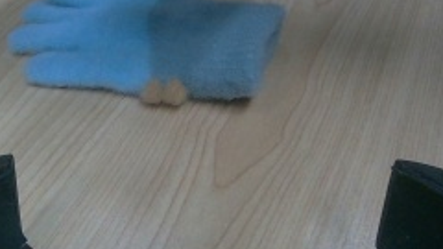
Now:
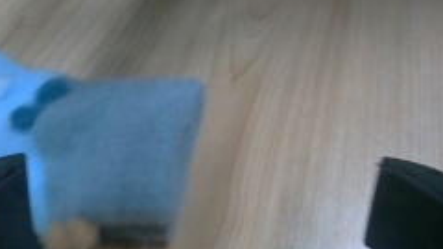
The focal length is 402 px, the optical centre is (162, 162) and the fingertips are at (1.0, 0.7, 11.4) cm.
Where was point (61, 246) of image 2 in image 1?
[156, 97]
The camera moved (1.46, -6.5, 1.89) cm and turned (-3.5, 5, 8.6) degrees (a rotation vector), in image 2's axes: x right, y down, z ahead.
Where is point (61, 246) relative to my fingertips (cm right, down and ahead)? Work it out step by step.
Same point in image 1: (156, 97)
Lens distortion: small
Corrected for the turn = (156, 97) rotated by (3.5, -5, -8.6) degrees = (109, 75)
Disparity in y = 75 - 246 = -171 px
Pixels from centre = 75 - 162 = -87 px
Depth = (focal length * move down - pixels from centre * move ahead) / disparity = (402 * (-6.5) - (-87) * 1.89) / (-171) = (-2613 - (-164.43)) / (-171) = -2448.57 / (-171) = 14.3 cm
Right of the camera = (x - centre x) * depth / focal length = (61 - 162) * 14.3 / 402 = -3.6 cm
Down from the camera = (y - centre y) * depth / focal length = (246 - 162) * 14.3 / 402 = 3.0 cm
Offset = (right, down, depth) - fingertips = (-3.6, 3.0, 14.3) - (1.0, 0.7, 11.4) = (-4.6, 2.3, 2.9) cm
Between the fingers? no
